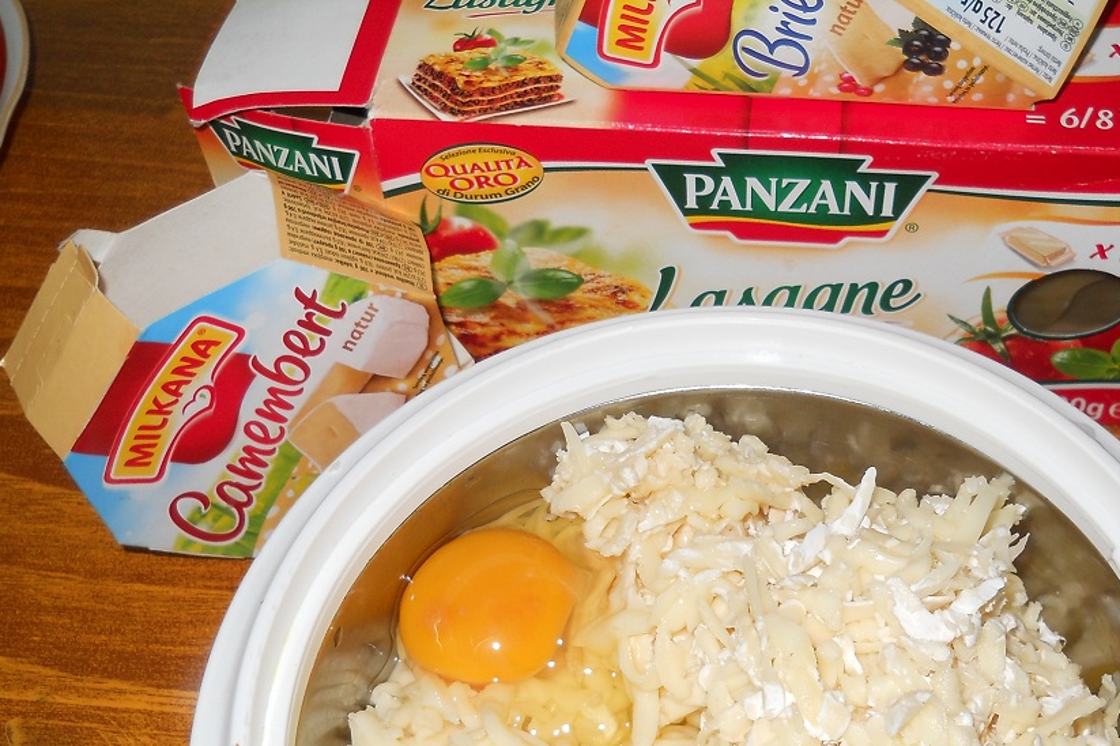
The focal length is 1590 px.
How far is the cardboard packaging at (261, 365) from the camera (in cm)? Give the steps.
Edges: (99, 515), (420, 229)
Real size ~ 10.0 cm
Size in pixels = sqrt((420 - 99)**2 + (515 - 229)**2) = 430 px
Distance = focal length * real size / size in pixels = 1590 * 10.0 / 430 = 37.0 cm
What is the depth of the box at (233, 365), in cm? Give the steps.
Edges: (97, 514), (417, 228)
Real size ~ 9.9 cm
Size in pixels = sqrt((417 - 97)**2 + (514 - 228)**2) = 429 px
Distance = focal length * real size / size in pixels = 1590 * 9.9 / 429 = 36.7 cm
